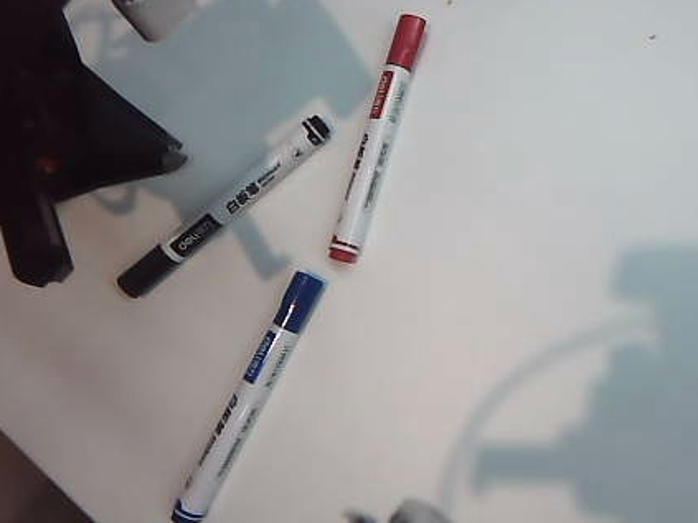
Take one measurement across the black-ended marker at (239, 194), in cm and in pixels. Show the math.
True size ≈ 14.5 cm
Edge pixels: (126, 291), (326, 122)
Size in pixels = √((326 - 126)² + (291 - 122)²) = 262 px
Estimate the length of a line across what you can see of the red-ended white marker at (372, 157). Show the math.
True size ≈ 14.4 cm
Edge pixels: (342, 261), (413, 16)
Size in pixels = √((413 - 342)² + (261 - 16)²) = 255 px
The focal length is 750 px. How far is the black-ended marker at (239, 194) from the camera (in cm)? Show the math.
Distance = focal length × true size / size in pixels = 750 × 14.5 / 262 = 41.5 cm
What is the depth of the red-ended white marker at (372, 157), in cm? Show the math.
Distance = focal length × true size / size in pixels = 750 × 14.4 / 255 = 42.4 cm
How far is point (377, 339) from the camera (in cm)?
40.9
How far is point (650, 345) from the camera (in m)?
0.39
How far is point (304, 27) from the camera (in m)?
0.45
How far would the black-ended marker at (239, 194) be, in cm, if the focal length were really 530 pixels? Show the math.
Distance = focal length × true size / size in pixels = 530 × 14.5 / 262 = 29.3 cm
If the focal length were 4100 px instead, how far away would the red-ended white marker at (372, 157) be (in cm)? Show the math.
Distance = focal length × true size / size in pixels = 4100 × 14.4 / 255 = 231.5 cm
